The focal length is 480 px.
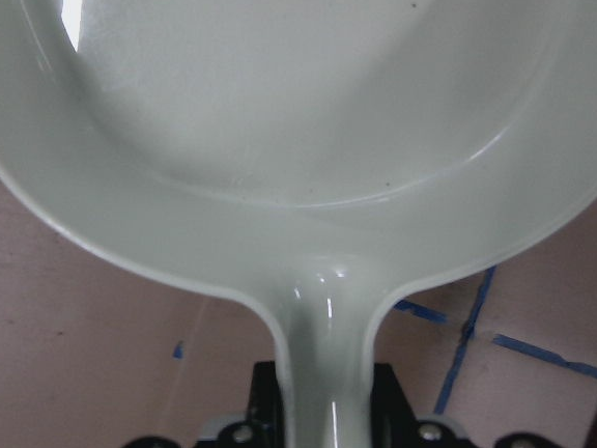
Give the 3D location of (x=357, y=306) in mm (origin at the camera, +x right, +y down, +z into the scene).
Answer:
(18, 25, 150)

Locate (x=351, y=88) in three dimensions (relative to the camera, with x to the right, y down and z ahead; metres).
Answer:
(0.021, -0.053, 0.189)

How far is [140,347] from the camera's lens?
38.8 centimetres

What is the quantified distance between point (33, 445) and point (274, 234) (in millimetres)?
333

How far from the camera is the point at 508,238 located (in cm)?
14.6

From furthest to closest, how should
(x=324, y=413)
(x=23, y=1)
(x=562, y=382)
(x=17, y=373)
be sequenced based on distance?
1. (x=562, y=382)
2. (x=17, y=373)
3. (x=23, y=1)
4. (x=324, y=413)

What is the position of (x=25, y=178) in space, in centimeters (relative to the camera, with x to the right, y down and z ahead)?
(-8.1, -1.3, 14.2)

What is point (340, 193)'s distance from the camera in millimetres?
195

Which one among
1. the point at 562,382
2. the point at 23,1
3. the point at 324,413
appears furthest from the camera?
the point at 562,382

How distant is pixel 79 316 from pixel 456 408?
33.8cm

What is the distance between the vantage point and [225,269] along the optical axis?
154mm

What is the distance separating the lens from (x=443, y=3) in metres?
0.182

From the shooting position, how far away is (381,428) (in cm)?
13.3

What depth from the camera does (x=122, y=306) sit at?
383 millimetres

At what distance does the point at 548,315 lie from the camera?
45.5cm

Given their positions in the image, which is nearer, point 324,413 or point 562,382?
point 324,413

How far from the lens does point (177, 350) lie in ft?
1.292

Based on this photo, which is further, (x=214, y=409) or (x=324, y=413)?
(x=214, y=409)

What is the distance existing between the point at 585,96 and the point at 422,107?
55mm

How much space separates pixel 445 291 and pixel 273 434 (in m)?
0.339

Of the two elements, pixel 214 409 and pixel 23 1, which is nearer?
pixel 23 1

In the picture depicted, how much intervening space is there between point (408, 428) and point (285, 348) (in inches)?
1.58

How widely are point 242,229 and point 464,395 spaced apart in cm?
35.6
